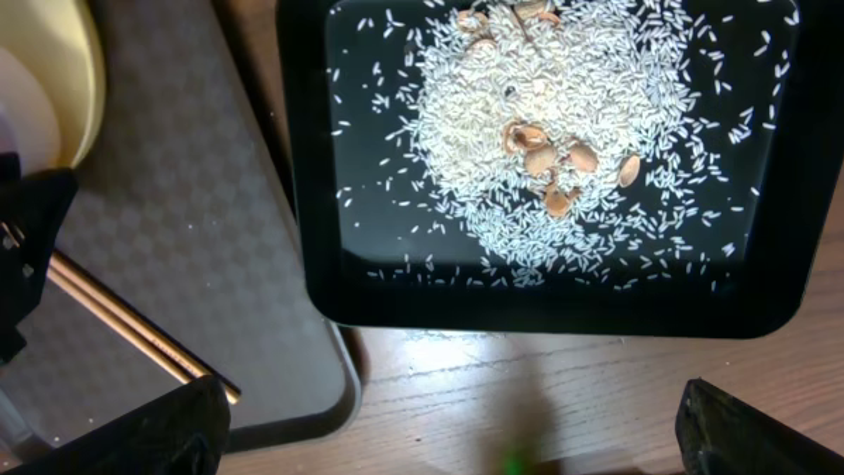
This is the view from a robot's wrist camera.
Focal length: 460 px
Q1. move needed by the fingertips to reach the black tray at (786,162), gripper frame
(in millimeters) A rough figure will do.
A1. right by 183 mm; up by 13 mm; forward by 173 mm

Q2. move needed by the fingertips to reach the yellow plate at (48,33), gripper frame
(in millimeters) A rough figure will do.
A2. left by 224 mm; up by 77 mm; forward by 208 mm

